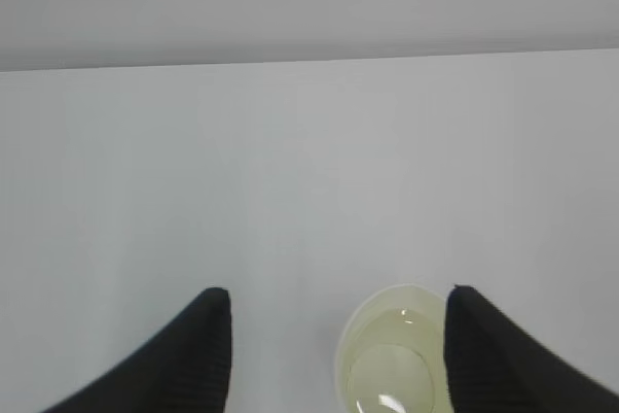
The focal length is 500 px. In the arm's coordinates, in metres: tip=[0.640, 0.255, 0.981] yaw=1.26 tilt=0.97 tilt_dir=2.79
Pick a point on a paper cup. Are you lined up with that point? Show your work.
Paper cup: at (397, 378)
Going straight down, the gripper lands: below the image
Gap right in the image ≈ 0.053 m
Gap up in the image ≈ 0.044 m
Image right, in the arm's axes = (cos(yaw), sin(yaw)) = (cos(1.26), sin(1.26)) = (0.306, 0.952)
Image up, in the arm's axes = (-sin(yaw), cos(yaw)) = (-0.952, 0.306)
Move = gap right × image right + gap up × image up = 0.053 × (0.306, 0.952) + 0.044 × (-0.952, 0.306) = (-0.026, 0.064) m
Target = tip + move = (0.640, 0.255) + (-0.026, 0.064) = (0.614, 0.319) m
Length of the move = √((-0.026)² + 0.064²) = 0.069 m
Lined up (within 0.02 m)? 0.069 ≥ 0.02, so no
